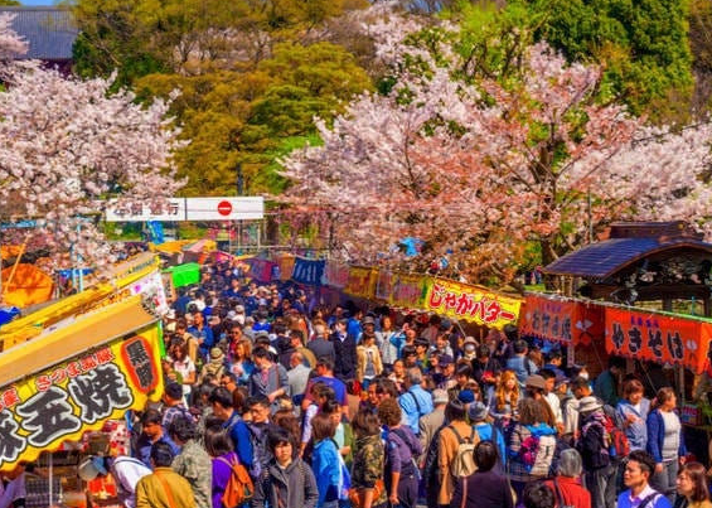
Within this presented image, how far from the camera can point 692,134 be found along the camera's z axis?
31.5 m

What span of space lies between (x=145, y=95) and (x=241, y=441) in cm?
4642

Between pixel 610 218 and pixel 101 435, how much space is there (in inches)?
672

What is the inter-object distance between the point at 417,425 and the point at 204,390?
2.43m

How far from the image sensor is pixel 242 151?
169ft

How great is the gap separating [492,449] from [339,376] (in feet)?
32.5

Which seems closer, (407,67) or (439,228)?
(439,228)

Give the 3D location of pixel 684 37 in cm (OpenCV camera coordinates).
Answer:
(1512, -997, 5263)

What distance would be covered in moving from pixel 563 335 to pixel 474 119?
34.5 ft

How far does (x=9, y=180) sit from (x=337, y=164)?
1058cm

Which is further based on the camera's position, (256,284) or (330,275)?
(256,284)

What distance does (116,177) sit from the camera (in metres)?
31.2

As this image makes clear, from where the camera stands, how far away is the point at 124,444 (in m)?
12.2

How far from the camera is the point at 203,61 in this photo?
190 ft

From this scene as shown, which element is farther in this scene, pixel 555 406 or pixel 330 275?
pixel 330 275

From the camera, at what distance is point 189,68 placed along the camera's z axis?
58.2m

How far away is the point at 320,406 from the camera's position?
11.4m

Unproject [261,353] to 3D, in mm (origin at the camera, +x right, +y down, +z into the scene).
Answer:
(-1169, 1232, 14170)

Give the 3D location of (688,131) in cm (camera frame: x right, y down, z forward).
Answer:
(925, -340, 3179)

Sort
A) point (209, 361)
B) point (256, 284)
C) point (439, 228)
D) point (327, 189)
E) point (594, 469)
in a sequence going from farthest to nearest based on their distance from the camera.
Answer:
1. point (256, 284)
2. point (327, 189)
3. point (439, 228)
4. point (209, 361)
5. point (594, 469)

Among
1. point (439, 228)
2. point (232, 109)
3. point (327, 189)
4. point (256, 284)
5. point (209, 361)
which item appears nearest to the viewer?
point (209, 361)

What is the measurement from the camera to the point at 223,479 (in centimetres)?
953

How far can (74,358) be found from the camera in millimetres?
9296
